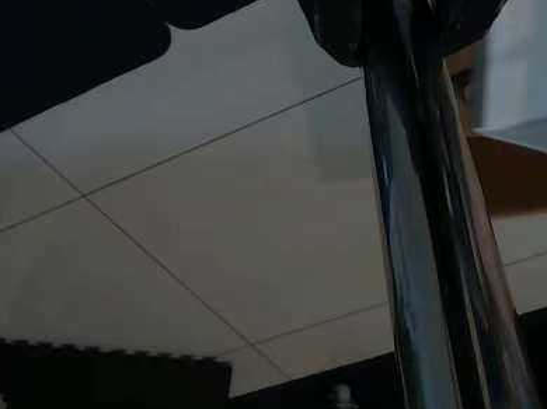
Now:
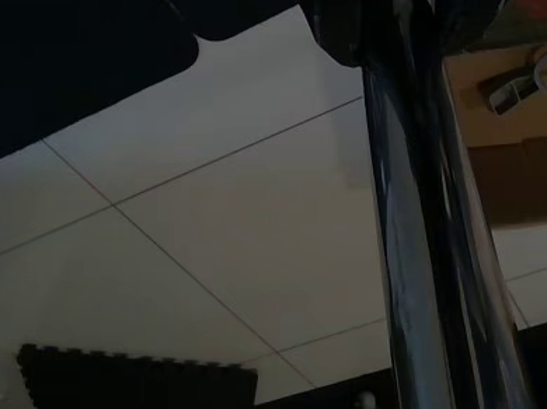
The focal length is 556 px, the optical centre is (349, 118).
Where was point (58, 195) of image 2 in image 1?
[26, 185]
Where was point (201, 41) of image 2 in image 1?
[173, 29]
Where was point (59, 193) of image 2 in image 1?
[28, 184]
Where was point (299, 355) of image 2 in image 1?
[274, 347]
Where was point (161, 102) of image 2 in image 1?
[133, 92]
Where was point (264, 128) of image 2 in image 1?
[238, 118]
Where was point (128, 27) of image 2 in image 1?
[98, 14]
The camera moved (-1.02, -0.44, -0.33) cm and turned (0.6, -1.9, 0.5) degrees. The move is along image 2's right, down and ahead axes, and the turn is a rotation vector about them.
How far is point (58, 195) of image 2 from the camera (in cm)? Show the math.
Match in image 1: (26, 185)
Lens distortion: small
Corrected for the turn = (26, 185) rotated by (-0.6, 1.9, -0.5) degrees = (50, 192)
Shift in x = 50 − 58 = -8 px, too small to triangulate
Depth ≈ 88.0 cm
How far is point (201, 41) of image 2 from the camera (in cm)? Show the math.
Match in image 1: (173, 29)
Lens distortion: small
Corrected for the turn = (173, 29) rotated by (-0.6, 1.9, -0.5) degrees = (193, 37)
Shift in x = 193 − 201 = -8 px, too small to triangulate
Depth ≈ 72.1 cm
